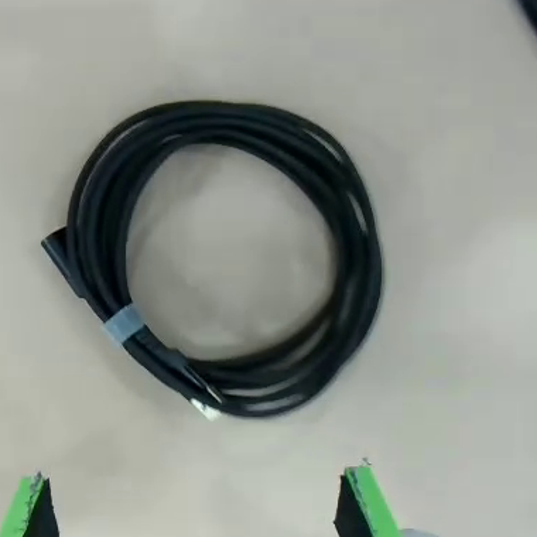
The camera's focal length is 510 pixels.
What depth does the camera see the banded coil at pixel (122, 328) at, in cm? around 21.1 centimeters
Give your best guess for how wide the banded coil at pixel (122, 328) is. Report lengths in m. around 0.146 meters
